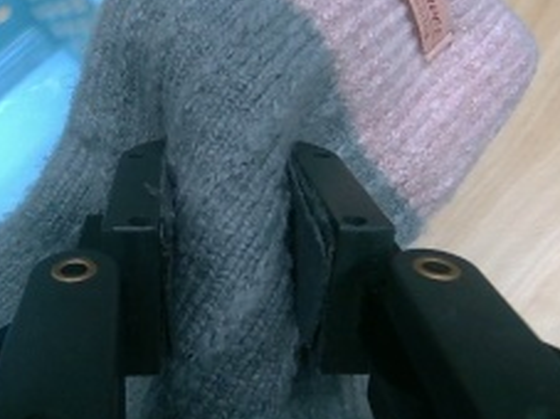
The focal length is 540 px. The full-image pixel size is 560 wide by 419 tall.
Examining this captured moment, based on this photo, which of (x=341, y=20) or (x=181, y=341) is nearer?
(x=181, y=341)

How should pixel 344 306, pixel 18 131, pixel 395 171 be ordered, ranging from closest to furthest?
1. pixel 344 306
2. pixel 395 171
3. pixel 18 131

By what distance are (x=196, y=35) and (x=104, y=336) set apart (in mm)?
64

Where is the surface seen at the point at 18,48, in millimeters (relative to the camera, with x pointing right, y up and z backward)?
(-148, 92, -282)

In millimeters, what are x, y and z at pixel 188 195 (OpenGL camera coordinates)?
(-17, 3, -98)

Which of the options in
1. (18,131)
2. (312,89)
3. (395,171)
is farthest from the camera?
(18,131)

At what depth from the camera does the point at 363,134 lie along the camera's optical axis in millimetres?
129

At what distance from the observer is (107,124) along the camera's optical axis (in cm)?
11.5

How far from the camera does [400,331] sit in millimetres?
72

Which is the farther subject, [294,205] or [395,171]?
[395,171]

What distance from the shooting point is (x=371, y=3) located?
126mm

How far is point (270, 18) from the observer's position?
105 millimetres

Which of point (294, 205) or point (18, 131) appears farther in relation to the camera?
point (18, 131)

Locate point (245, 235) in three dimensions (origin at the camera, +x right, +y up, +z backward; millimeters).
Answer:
(-7, -5, -97)

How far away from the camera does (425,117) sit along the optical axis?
141 mm

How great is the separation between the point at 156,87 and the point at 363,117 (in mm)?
49

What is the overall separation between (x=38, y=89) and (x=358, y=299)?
0.837 ft

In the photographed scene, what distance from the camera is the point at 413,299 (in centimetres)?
7.2

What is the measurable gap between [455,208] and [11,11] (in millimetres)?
253

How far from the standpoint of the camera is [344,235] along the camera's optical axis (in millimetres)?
81

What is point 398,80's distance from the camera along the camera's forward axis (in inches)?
5.28

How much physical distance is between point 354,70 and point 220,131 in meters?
0.039

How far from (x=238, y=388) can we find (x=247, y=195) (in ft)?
0.113
